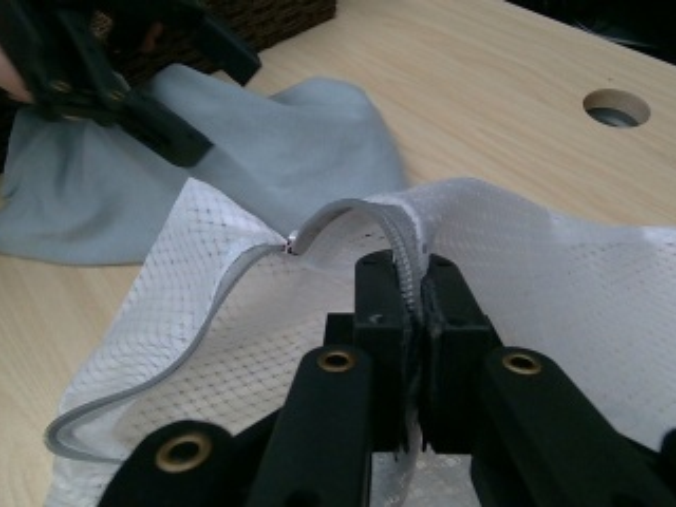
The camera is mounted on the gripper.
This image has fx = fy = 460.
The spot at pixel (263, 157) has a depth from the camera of 11.9 in.
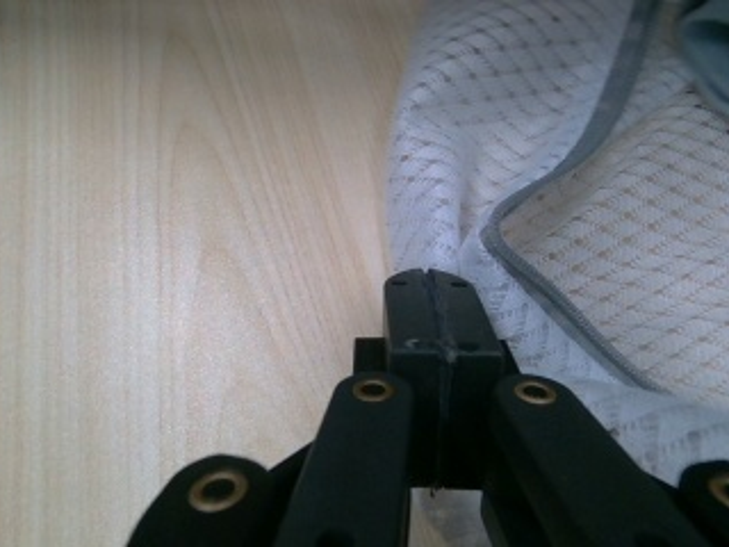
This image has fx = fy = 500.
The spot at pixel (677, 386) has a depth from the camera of 3.9 in.
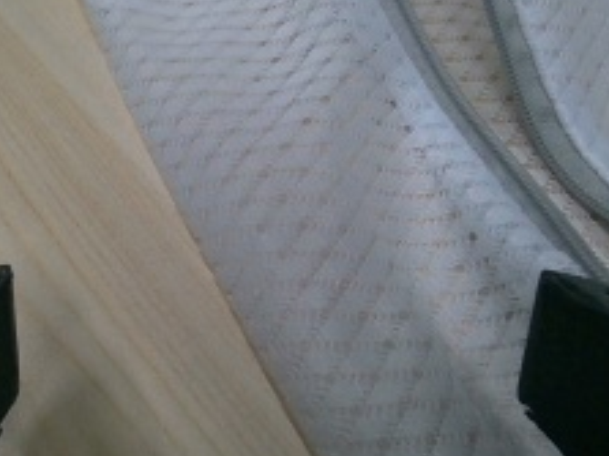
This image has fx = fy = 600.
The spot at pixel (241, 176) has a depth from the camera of 4.9 in.
